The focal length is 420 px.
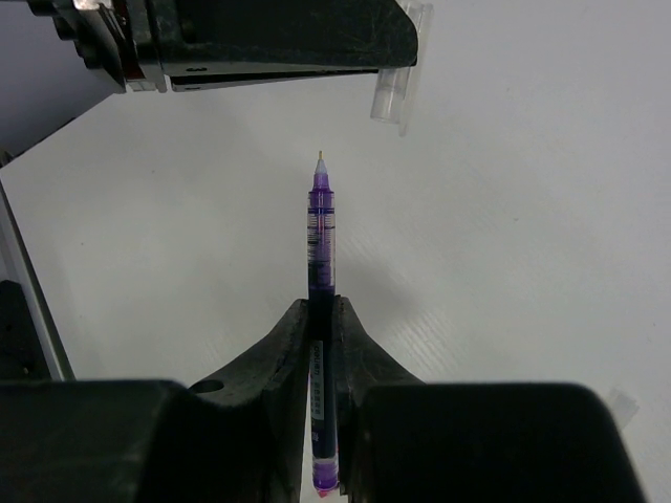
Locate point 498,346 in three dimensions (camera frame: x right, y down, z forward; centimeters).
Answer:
(11.5, 6.6, 29.5)

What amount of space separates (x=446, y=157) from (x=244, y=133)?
0.631 feet

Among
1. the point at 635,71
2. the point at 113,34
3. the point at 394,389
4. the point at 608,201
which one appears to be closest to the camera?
the point at 394,389

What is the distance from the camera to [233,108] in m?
0.415

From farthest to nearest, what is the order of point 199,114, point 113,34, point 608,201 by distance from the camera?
point 199,114 > point 608,201 > point 113,34

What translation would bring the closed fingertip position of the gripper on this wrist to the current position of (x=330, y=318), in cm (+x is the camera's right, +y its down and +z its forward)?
(0.3, 0.1, -1.4)

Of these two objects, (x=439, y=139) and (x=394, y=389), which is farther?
(x=439, y=139)

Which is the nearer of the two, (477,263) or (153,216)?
(477,263)

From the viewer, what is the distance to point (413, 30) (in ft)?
0.431

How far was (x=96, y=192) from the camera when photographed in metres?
0.412

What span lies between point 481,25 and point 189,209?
0.329 m

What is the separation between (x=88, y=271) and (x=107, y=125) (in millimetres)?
167

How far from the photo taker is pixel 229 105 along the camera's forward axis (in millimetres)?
418

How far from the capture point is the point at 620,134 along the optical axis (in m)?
0.332

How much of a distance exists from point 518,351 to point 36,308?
0.413 metres

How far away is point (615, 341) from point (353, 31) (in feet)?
0.904

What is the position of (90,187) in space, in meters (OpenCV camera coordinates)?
(-0.250, -0.068, 0.416)

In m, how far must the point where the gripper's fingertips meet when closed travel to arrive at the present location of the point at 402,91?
0.084

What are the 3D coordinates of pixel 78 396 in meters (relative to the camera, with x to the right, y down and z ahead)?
(-0.022, 0.012, 0.035)

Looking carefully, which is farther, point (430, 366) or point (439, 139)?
point (439, 139)

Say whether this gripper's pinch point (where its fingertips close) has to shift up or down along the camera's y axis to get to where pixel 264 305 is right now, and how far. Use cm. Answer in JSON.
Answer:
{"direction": "down", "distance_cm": 2.2}

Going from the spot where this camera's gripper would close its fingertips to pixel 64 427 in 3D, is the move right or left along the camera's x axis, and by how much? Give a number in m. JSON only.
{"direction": "left", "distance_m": 0.017}

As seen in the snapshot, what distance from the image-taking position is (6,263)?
15.68 inches

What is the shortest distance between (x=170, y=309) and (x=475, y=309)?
0.249m

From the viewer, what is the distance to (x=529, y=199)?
0.327m

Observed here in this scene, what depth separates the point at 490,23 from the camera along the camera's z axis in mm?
393

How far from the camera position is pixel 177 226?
0.380 metres
